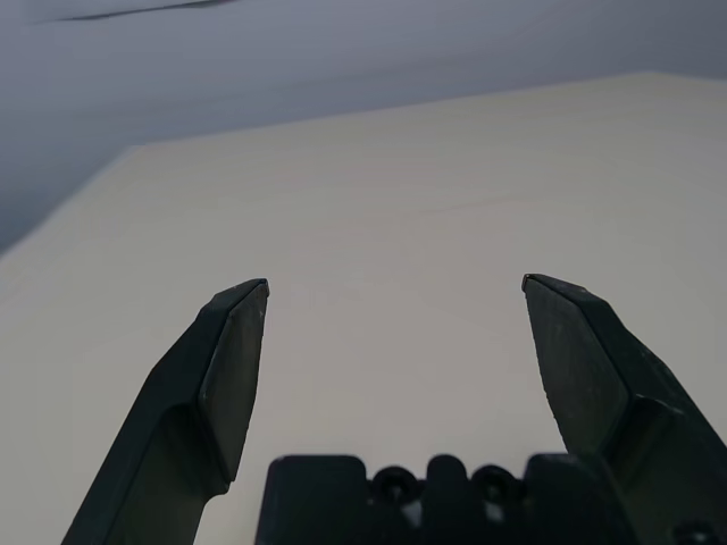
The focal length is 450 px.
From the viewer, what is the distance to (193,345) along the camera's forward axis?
0.273 feet

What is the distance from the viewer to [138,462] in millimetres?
63

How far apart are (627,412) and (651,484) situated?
1.3cm

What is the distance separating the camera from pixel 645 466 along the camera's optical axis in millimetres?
77

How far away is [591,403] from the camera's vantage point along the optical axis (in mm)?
87

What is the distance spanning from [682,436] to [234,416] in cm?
7.8

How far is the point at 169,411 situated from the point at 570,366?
79 millimetres

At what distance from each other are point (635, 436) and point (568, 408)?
0.061 feet

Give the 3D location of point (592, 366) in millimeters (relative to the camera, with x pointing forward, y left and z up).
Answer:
(87, -45, -18)

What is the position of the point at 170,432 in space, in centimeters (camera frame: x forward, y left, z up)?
(7.1, 3.1, -2.5)

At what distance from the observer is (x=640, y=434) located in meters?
0.077

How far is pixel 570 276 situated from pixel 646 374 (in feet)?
0.797

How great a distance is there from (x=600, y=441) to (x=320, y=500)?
5.6 centimetres

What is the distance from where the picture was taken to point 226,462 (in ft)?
0.271

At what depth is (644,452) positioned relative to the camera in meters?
0.077

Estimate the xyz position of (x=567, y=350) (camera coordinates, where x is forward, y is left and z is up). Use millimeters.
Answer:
(98, -45, -17)

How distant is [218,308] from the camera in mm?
93

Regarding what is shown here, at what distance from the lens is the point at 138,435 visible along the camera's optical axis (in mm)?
67
